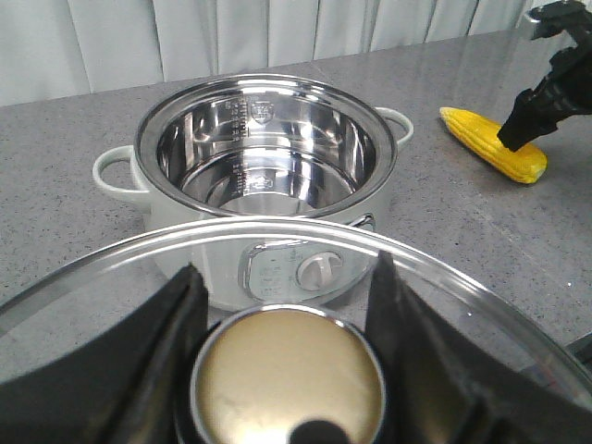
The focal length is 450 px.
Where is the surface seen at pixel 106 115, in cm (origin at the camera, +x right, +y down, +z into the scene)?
(-28.2, -12.8, 67.7)

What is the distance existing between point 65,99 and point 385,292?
0.723m

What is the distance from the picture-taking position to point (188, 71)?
2.508 ft

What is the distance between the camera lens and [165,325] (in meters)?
0.089

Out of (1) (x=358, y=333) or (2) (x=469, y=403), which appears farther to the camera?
(1) (x=358, y=333)

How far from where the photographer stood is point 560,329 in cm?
43.1

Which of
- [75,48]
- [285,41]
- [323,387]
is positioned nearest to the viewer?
[323,387]

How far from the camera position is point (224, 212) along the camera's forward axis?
1.101ft

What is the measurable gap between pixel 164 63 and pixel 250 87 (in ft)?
1.006

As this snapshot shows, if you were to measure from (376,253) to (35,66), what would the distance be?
661 millimetres

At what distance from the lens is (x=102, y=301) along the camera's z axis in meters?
0.416

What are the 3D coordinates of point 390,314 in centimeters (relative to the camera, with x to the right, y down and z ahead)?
(2.3, 2.7, 11.0)

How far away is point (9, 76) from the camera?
658mm

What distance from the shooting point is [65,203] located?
0.529 meters

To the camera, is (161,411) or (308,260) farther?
(308,260)

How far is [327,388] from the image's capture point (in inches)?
3.65

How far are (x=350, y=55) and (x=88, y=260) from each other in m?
0.807

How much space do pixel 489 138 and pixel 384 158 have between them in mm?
280

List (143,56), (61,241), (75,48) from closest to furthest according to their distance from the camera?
(61,241) → (75,48) → (143,56)

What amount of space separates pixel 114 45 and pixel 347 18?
0.412 m

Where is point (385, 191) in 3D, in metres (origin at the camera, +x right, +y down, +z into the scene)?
(0.074, -0.008, 0.380)

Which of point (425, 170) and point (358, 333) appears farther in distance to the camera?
point (425, 170)

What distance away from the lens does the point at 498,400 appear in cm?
6.8
